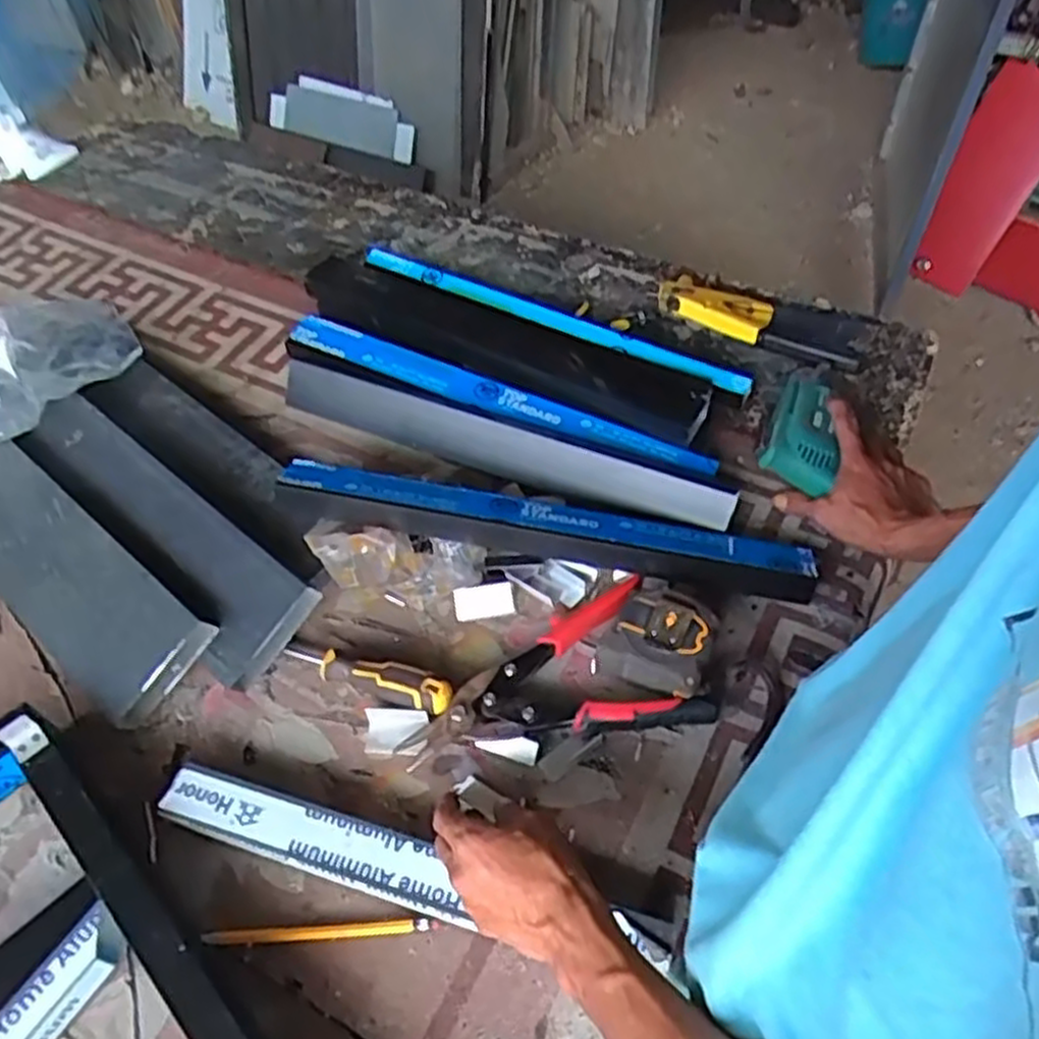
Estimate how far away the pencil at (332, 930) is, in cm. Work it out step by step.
Edges: (203, 941), (436, 925)
True span parallel to the image plane ≈ 15.5 cm
Span in pixels = √((436 − 203)² + (941 − 925)²) = 234 px
Focal length ≈ 800 px
Distance from the camera = focal length × true span ÷ span in pixels = 800 × 15.5 ÷ 234 = 53.0 cm
